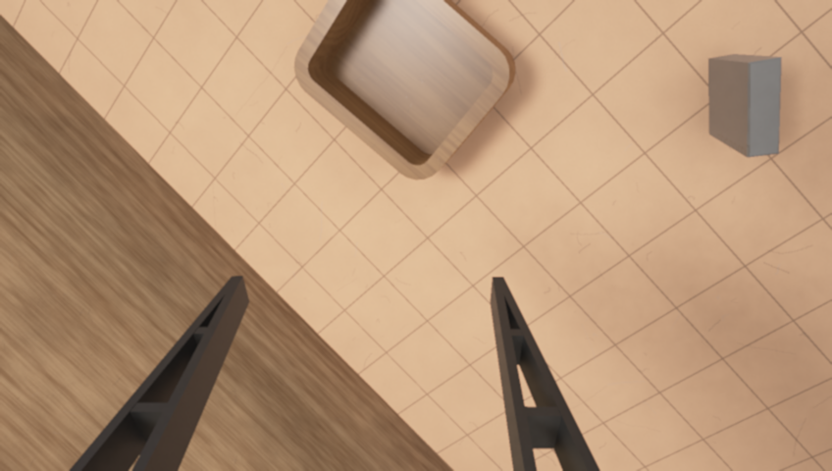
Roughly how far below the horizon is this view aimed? 65°
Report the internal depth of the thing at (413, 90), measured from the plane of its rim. 1.3 inches
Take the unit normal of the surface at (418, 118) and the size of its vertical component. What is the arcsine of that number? 90°
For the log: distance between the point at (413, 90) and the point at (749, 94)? 6.9 inches
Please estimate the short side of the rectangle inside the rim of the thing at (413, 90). 2.8 inches
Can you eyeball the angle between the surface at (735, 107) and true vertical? 0°
